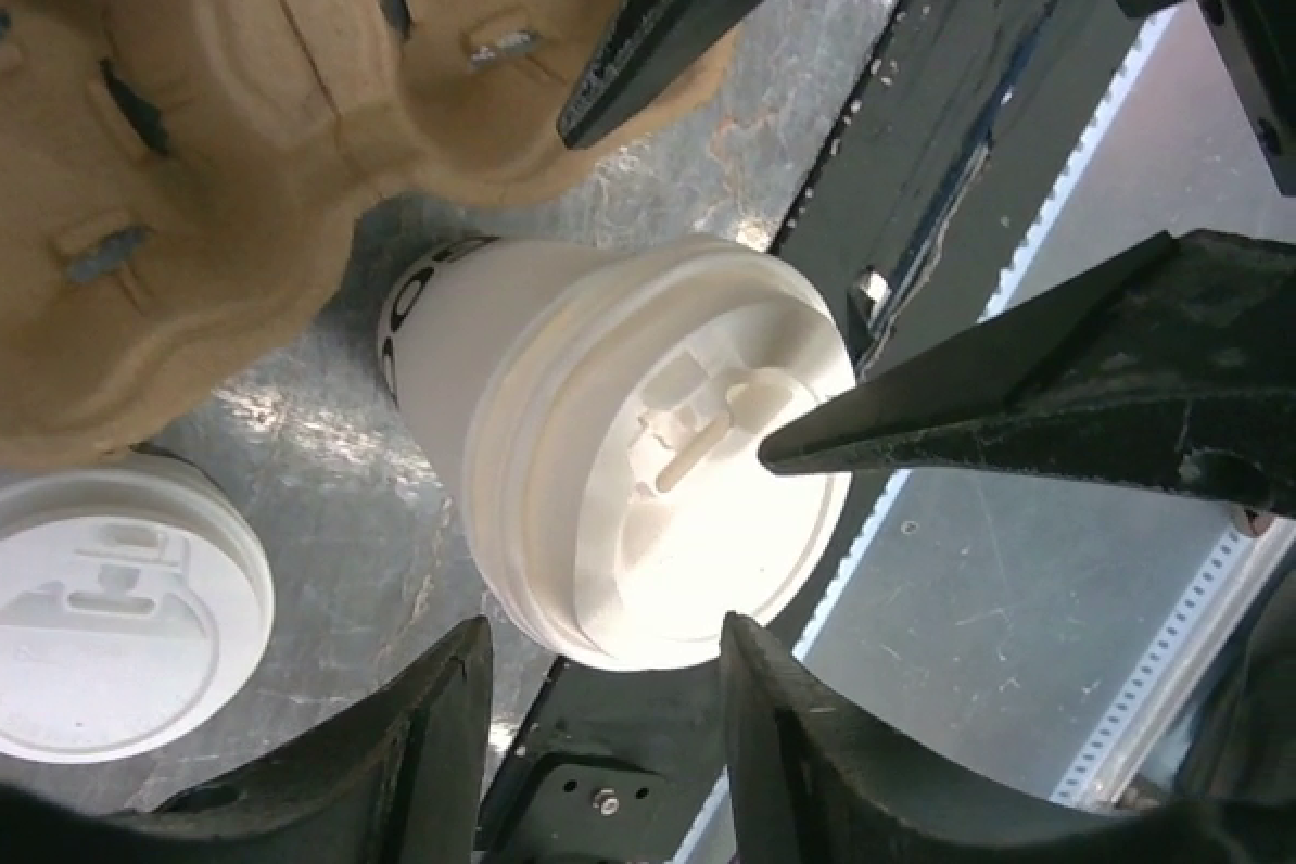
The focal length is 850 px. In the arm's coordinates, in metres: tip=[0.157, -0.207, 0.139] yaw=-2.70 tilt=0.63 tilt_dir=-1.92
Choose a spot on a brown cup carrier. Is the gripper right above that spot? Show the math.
Brown cup carrier: at (146, 174)
Going straight down, the gripper lands at: (587, 612)
Gap right in the image: about -0.055 m
Gap up in the image: about 0.070 m
Image right, in the arm's axes = (cos(yaw), sin(yaw)) = (cos(-2.70), sin(-2.70)) = (-0.904, -0.427)
Image up, in the arm's axes = (-sin(yaw), cos(yaw)) = (0.427, -0.904)
Move = gap right * image right + gap up * image up = -0.055 * (-0.904, -0.427) + 0.070 * (0.427, -0.904) = (0.080, -0.040) m
Goal = tip + move = (0.157, -0.207) + (0.080, -0.040) = (0.237, -0.247) m
Length of the move = sqrt(0.080^2 + (-0.040)^2) = 0.089 m
Lined up (within 0.02 m)? 0.089 >= 0.02, so no
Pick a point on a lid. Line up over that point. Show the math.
Lid: at (92, 606)
Going straight down, the gripper lands at: (587, 612)
Gap right in the image: about -0.090 m
Gap up in the image: about -0.031 m
Image right, in the arm's axes = (cos(yaw), sin(yaw)) = (cos(-2.70), sin(-2.70)) = (-0.904, -0.427)
Image up, in the arm's axes = (-sin(yaw), cos(yaw)) = (0.427, -0.904)
Move = gap right * image right + gap up * image up = -0.090 * (-0.904, -0.427) + (-0.031) * (0.427, -0.904) = (0.068, 0.066) m
Goal = tip + move = (0.157, -0.207) + (0.068, 0.066) = (0.225, -0.141) m
Length of the move = sqrt(0.068^2 + 0.066^2) = 0.095 m
Lined up already (within 0.02 m)? 0.095 >= 0.02, so no
